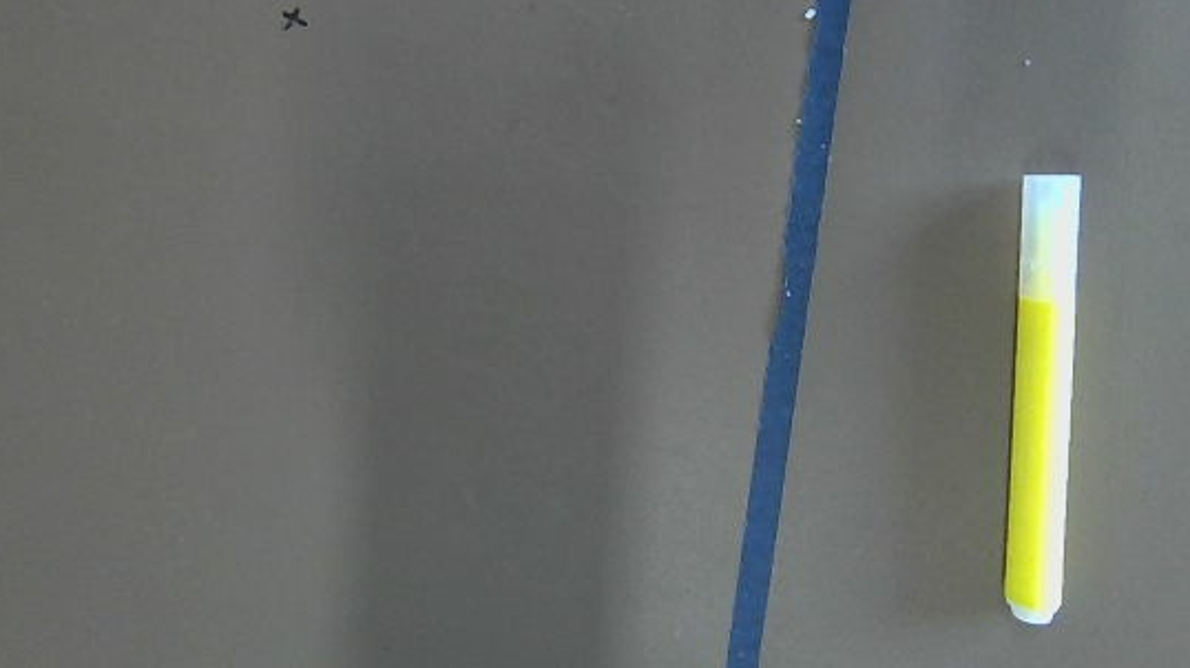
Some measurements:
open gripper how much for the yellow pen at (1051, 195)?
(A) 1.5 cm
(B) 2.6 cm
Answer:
A
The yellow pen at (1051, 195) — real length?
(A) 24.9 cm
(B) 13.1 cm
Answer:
B
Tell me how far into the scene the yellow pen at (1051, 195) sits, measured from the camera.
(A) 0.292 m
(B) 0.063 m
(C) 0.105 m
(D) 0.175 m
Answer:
A
